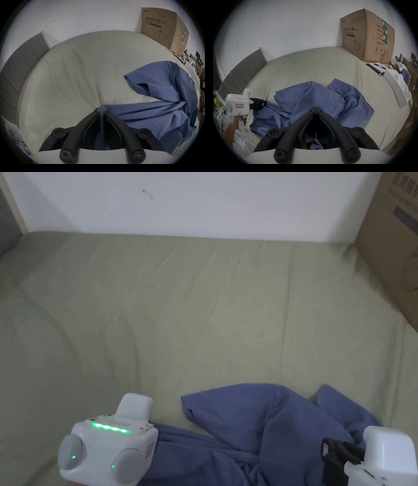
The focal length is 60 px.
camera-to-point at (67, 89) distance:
141 mm.
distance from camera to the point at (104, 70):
166 mm.
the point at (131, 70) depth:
159 mm.
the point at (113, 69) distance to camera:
166 mm.
